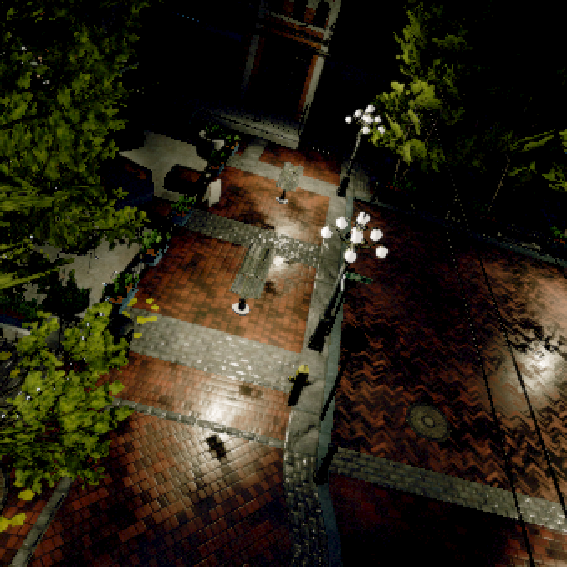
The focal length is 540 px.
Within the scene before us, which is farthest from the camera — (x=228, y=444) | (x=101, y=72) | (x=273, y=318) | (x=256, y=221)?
(x=256, y=221)

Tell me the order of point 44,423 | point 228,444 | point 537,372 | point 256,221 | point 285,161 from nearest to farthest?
point 44,423 → point 228,444 → point 537,372 → point 256,221 → point 285,161

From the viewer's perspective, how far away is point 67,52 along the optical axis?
4813mm

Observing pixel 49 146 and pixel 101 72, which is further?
pixel 101 72

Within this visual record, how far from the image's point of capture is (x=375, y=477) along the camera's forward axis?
10754mm

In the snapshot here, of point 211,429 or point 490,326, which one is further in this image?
point 490,326

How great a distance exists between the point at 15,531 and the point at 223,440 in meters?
3.26

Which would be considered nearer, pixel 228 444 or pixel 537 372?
pixel 228 444

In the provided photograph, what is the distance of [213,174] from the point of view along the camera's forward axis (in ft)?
56.8

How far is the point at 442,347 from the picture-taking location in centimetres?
1449

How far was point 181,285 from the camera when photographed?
1379 centimetres

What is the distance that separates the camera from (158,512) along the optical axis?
926 cm

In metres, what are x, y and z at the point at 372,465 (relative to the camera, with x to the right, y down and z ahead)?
(1.81, 3.48, 10.95)

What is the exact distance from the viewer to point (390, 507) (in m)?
10.3

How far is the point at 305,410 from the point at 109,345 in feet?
17.6

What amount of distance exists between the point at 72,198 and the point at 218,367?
823cm

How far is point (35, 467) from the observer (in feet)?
21.0

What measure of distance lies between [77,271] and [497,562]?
416 inches

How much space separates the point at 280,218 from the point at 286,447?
875 cm

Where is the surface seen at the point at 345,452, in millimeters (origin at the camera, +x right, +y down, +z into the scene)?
(1297, 3240, 11062)

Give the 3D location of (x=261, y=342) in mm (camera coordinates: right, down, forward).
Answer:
(-415, 1256, 12835)

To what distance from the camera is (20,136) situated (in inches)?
172

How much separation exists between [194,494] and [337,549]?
2.49 metres
